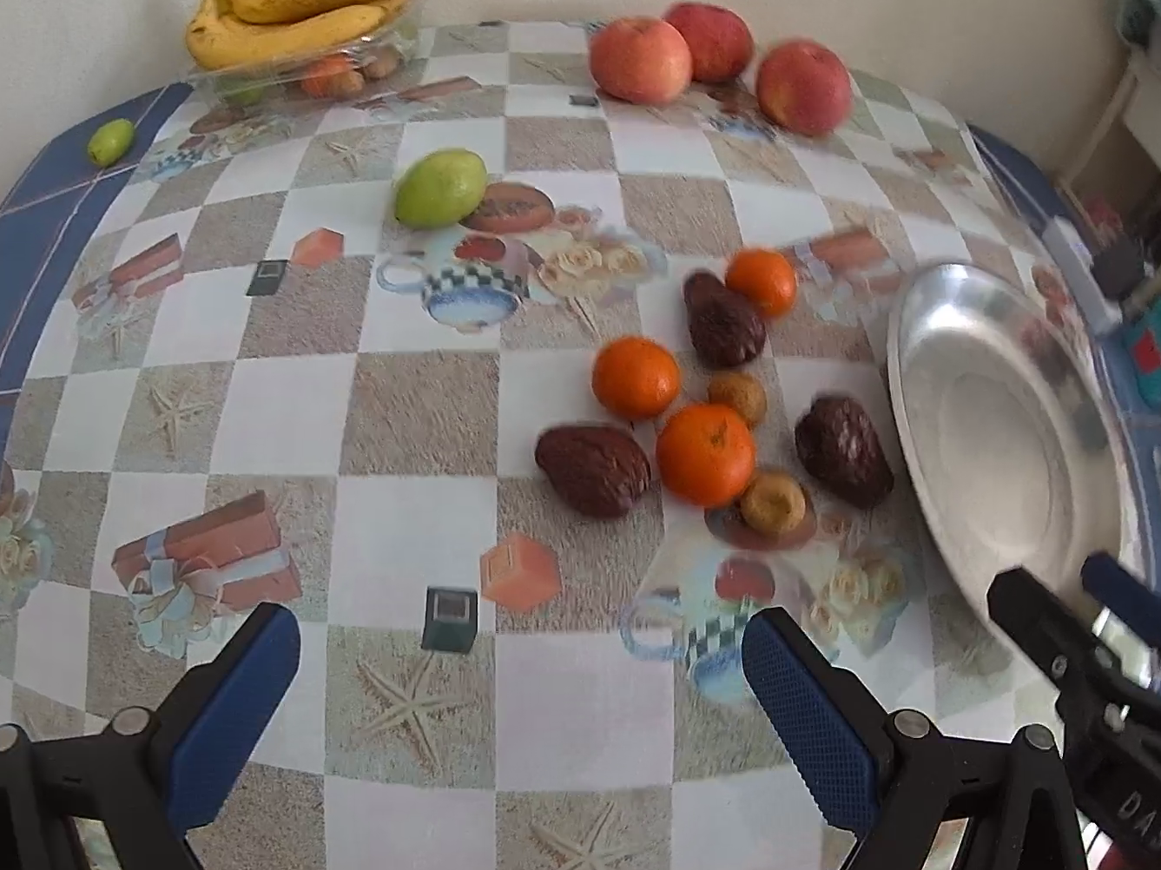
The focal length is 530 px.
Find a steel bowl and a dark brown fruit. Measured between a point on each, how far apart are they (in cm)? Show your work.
Steel bowl: at (972, 449), depth ≈ 22.0 cm
Dark brown fruit: at (596, 469), depth ≈ 18.7 cm
Offset across the image ≈ 23.0 cm
Depth offset = 22.0 − 18.7 = 3.3 cm
Straight-line distance = √(offset across the image² + depth offset²) = √(23.0² + 3.3²) = 23.2 cm
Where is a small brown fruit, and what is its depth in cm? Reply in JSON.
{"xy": [741, 391], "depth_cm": 20.7}
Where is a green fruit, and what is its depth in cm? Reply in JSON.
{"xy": [446, 182], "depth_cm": 24.4}
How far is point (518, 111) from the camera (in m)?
0.313
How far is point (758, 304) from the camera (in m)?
0.226
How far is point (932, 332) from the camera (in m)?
0.242
